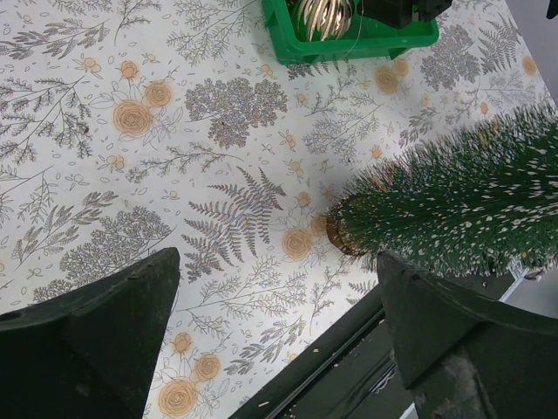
Prompt: How far to go forward till I'm level with the green bin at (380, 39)?
A. 0.37 m
B. 0.24 m
Response: A. 0.37 m

Prompt: sideways move needed to align with the green bin?
A. right: 0.13 m
B. left: 0.13 m
Response: A. right: 0.13 m

Prompt: what's the forward distance to the bristly tree at (466, 204) from the fingertips along the gripper's pointing direction
A. 0.34 m
B. 0.16 m
C. 0.75 m
D. 0.07 m
Response: D. 0.07 m

